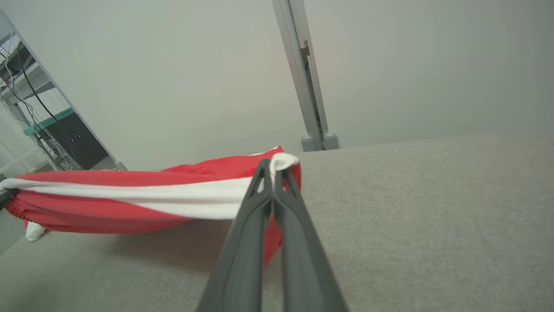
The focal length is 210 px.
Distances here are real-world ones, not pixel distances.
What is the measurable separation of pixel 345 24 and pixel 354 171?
0.355 metres

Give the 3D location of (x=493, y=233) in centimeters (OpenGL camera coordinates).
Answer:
(18.3, -6.6, -16.6)

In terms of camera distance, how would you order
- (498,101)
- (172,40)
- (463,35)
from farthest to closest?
(172,40) → (498,101) → (463,35)

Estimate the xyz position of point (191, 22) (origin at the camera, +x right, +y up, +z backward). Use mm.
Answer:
(-221, 347, -550)

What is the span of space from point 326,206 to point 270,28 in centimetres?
45.6

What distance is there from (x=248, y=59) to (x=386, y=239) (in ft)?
1.734

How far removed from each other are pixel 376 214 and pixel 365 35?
1.358ft

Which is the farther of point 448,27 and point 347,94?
point 347,94

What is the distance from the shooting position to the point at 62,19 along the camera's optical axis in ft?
2.146

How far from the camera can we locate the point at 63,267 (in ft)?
0.949

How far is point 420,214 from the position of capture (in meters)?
0.201

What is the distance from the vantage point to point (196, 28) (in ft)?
1.823

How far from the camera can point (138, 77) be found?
2.293 ft

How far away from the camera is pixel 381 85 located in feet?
1.659

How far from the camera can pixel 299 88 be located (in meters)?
0.570

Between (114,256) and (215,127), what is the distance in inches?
19.84

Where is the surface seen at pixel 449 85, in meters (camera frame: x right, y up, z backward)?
(0.394, 0.155, -0.462)

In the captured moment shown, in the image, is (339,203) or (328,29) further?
(328,29)

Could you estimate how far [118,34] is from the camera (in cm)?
62.9

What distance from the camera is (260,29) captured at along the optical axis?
0.514 meters

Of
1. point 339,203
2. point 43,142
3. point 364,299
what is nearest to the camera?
point 364,299

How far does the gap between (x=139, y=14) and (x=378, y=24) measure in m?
0.629
